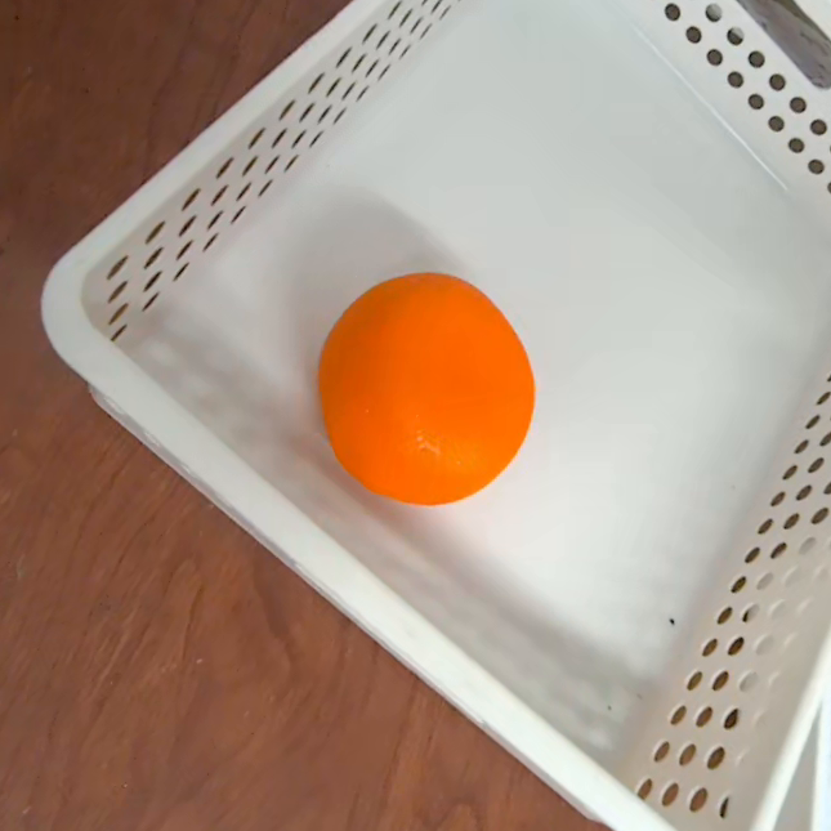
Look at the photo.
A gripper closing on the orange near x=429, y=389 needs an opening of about 3.0 inches.
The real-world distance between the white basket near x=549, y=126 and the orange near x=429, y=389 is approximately 6.9 inches.
